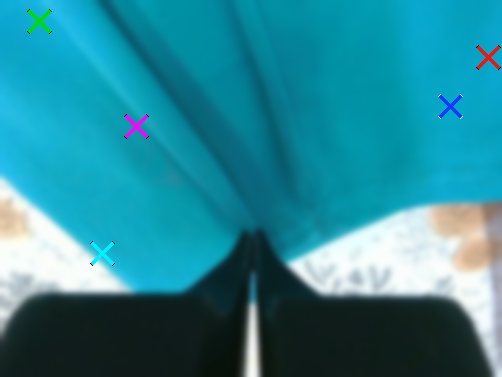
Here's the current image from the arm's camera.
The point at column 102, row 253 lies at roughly six inches from the camera.
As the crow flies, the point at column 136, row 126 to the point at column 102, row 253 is three inches.
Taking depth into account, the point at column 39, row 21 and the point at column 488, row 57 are six inches apart.
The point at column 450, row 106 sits five inches from the camera.
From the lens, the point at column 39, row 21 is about four inches away.
